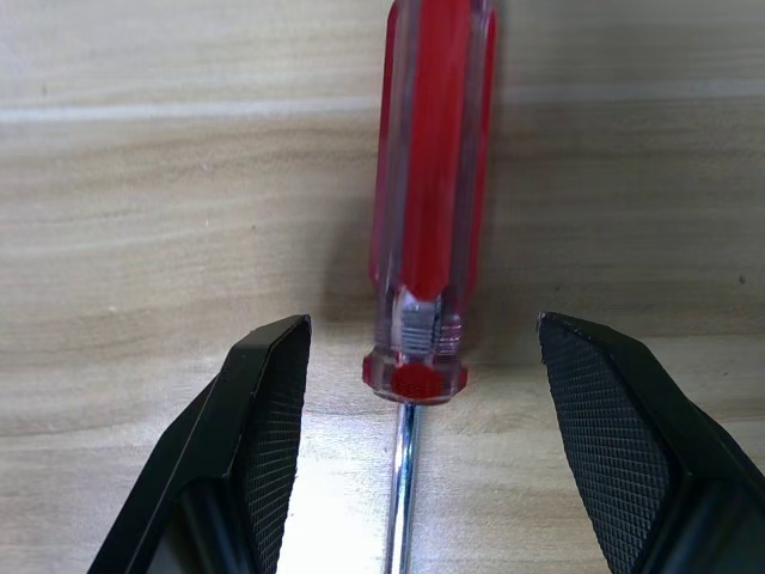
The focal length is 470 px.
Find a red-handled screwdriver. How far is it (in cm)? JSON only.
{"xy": [430, 193], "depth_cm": 9.7}
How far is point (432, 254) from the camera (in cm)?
9.8
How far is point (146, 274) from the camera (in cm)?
12.0
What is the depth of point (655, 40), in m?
0.112
